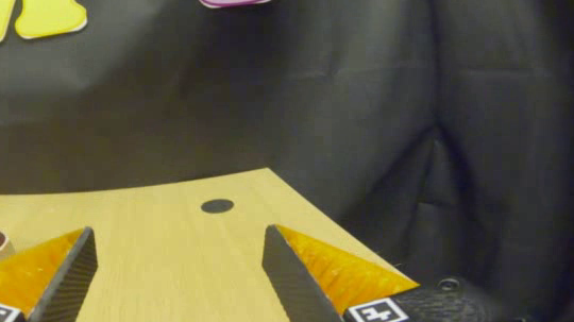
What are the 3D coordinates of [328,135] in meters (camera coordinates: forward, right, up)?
(0.679, 0.084, 0.054)

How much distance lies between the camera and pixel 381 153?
2.294ft

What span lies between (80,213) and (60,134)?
17.5 centimetres

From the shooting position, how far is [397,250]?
2.635 feet

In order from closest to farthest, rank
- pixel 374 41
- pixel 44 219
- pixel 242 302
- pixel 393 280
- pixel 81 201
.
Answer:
1. pixel 393 280
2. pixel 242 302
3. pixel 44 219
4. pixel 81 201
5. pixel 374 41

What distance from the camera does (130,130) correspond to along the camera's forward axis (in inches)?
22.45

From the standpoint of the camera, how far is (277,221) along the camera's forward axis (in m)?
0.488

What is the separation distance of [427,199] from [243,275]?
1.718 feet

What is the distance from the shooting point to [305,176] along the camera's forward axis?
707 mm

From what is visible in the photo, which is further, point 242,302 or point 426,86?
point 426,86

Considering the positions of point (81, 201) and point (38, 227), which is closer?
point (38, 227)

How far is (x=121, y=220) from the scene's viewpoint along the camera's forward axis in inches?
19.00

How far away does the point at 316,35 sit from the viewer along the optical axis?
60.5 centimetres

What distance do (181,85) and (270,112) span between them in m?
0.179

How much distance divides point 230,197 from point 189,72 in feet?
0.849

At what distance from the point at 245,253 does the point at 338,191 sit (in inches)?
13.65

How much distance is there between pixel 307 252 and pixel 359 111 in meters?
0.567

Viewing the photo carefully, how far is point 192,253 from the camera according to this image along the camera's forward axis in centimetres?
41.2

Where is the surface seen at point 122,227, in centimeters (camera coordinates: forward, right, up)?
(46.2, -23.4, -12.4)

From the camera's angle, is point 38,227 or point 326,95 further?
point 326,95

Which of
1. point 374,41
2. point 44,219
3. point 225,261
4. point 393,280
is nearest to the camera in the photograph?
point 393,280

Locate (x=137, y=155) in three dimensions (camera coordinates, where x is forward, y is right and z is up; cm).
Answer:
(59.5, -27.5, 0.5)

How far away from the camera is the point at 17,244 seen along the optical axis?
0.371 meters
